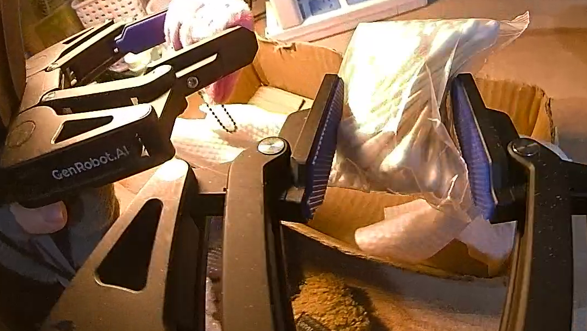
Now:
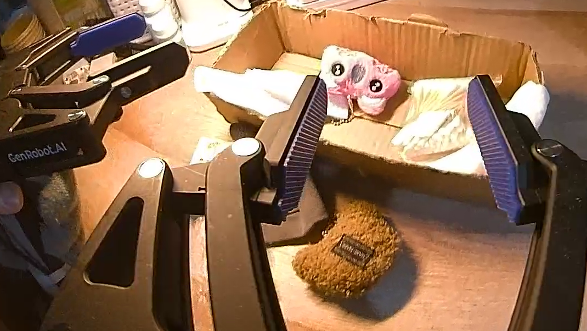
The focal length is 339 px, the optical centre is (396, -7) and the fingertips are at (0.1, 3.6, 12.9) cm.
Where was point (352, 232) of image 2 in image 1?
[312, 311]
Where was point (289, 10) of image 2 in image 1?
[258, 41]
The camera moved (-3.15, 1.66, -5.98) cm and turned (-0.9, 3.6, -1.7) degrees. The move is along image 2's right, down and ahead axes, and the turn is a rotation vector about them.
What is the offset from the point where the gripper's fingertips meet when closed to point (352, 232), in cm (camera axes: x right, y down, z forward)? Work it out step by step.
Same point in image 1: (312, 311)
Lens distortion: too large to triangulate
Estimated depth ≈ 18.0 cm
Right of the camera ≈ -2.8 cm
Down from the camera ≈ 15.6 cm
From the fingertips = (right, down, depth) - fingertips = (-2.8, 15.6, 18.0) - (0.1, 3.6, 12.9) = (-2.9, 12.0, 5.1) cm
Is that point where the fingertips would close? no
